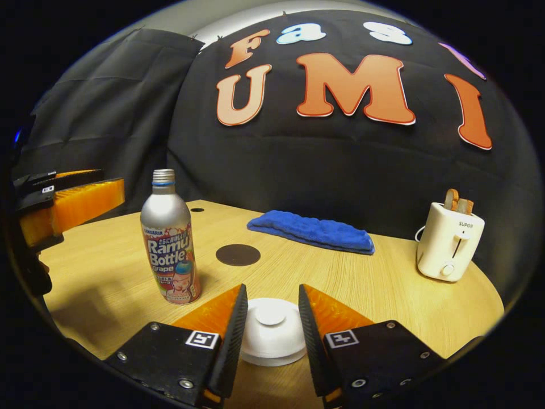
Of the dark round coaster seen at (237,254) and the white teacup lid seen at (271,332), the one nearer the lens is the white teacup lid.
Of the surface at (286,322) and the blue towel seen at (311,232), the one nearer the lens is the surface at (286,322).
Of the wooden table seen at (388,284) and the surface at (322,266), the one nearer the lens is the wooden table seen at (388,284).
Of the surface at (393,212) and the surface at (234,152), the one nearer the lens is the surface at (393,212).
